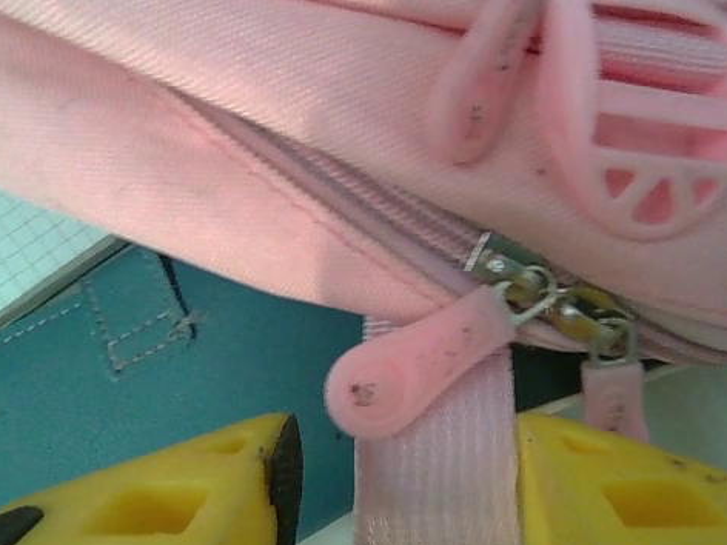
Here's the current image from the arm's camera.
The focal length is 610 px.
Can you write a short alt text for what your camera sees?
Yellow gripper fingers reach toward a pink fabric bag with zippers and a strap.
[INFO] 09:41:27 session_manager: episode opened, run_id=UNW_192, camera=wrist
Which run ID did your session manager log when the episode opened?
UNW_192
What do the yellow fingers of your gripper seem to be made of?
Hard plastic
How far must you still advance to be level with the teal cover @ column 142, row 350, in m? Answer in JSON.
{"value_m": 0.051}
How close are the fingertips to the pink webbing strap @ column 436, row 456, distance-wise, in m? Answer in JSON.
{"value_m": 0.007}
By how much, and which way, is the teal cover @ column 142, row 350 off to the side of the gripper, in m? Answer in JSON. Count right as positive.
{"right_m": -0.065}
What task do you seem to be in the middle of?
Handling a zippered bag
